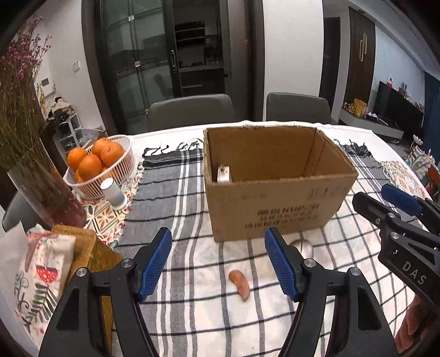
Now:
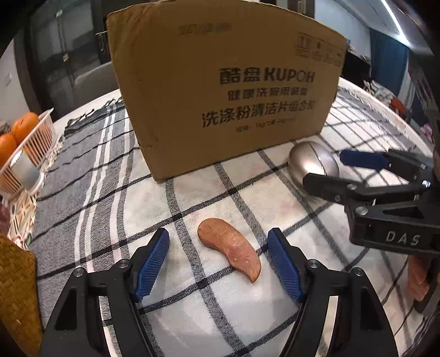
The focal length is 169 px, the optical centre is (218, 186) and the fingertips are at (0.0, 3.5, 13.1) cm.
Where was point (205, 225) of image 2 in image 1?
[232, 272]
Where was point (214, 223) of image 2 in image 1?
[236, 272]
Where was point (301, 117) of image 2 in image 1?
[307, 222]
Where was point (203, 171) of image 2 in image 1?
[240, 242]
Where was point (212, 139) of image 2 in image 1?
[249, 231]
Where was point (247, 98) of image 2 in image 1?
[270, 219]
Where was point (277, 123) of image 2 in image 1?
[288, 225]
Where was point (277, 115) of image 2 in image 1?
[288, 223]
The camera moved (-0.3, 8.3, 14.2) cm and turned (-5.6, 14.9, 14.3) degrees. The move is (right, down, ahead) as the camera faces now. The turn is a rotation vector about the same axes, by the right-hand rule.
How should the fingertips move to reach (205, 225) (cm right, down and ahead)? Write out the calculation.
Match in image 1: (232, 272)
Lens distortion: too large to triangulate
Depth by eye: about 11.7 cm
Right of the camera = (x - centre x) * depth / focal length = (205 - 218) * 11.7 / 169 = -0.9 cm
Down from the camera = (y - centre y) * depth / focal length = (225 - 186) * 11.7 / 169 = 2.7 cm
Offset = (right, down, depth) - fingertips = (-0.9, 2.7, 11.7) - (0.0, 3.5, 13.1) = (-0.9, -0.8, -1.4) cm
Would the fingertips close on that exact spot? maybe
